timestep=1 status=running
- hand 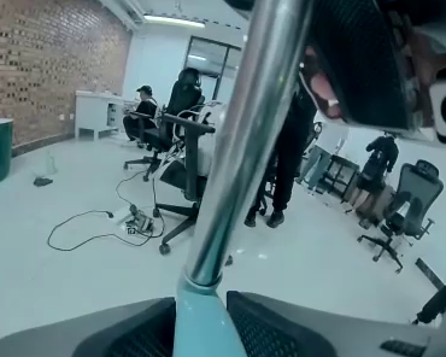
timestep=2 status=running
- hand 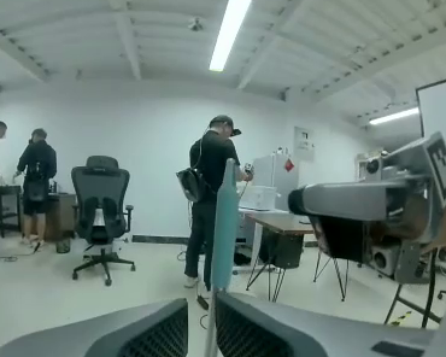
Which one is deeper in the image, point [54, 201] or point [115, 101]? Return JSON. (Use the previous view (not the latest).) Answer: {"result": "point [115, 101]"}
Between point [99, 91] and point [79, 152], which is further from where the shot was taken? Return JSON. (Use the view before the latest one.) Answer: {"result": "point [99, 91]"}
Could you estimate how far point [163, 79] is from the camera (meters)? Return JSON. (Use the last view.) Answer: {"result_m": 2.81}
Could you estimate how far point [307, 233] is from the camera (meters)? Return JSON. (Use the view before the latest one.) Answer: {"result_m": 1.74}
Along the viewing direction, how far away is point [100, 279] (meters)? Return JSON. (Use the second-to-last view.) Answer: {"result_m": 0.64}
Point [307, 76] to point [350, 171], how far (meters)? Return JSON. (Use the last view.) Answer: {"result_m": 2.15}
